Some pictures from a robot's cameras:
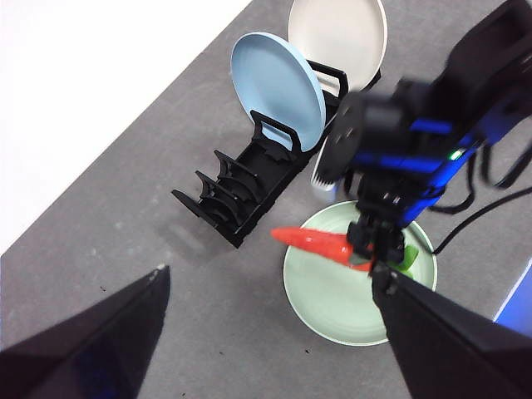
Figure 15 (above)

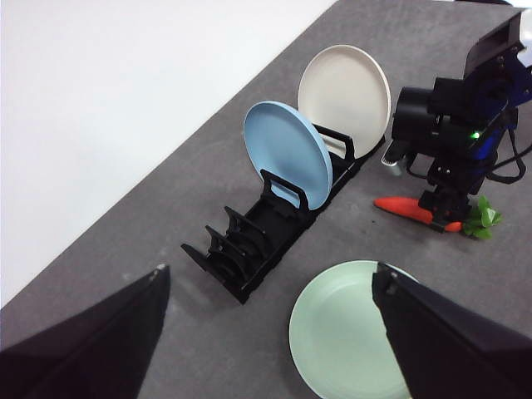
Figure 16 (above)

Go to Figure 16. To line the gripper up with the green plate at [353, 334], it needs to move 11.4 centimeters to the right.
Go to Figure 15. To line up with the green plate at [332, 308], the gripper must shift right.
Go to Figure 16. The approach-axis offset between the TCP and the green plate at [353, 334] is 31.6 centimeters.
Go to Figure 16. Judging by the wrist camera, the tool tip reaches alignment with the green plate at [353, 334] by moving down.
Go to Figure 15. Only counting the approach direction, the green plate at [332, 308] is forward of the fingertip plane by 31.5 centimeters.
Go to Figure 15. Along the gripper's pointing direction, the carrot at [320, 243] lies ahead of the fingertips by 26.2 centimeters.
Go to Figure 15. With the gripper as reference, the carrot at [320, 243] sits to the right.
